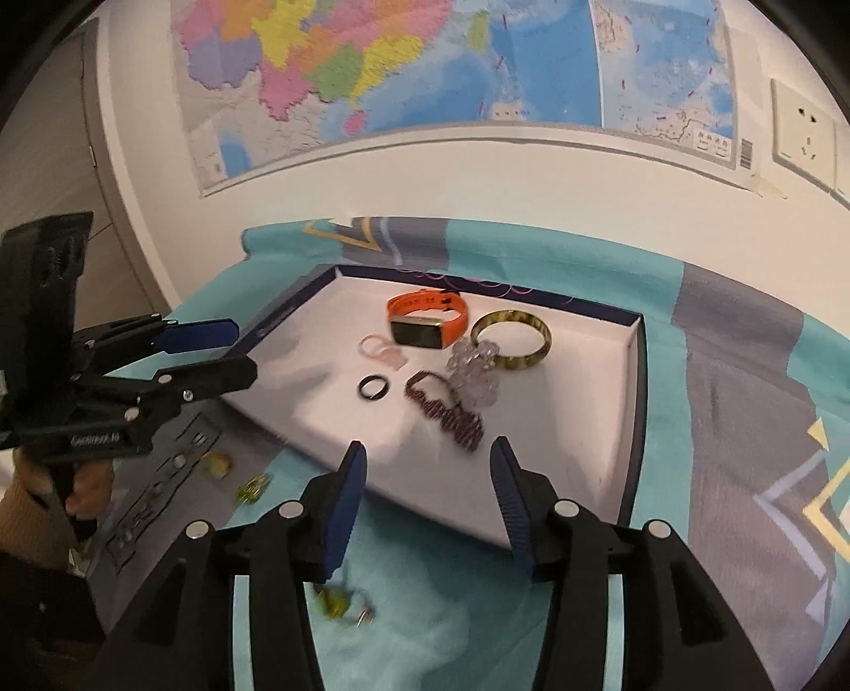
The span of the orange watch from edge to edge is 2.4in.
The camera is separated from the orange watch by 9.5in.
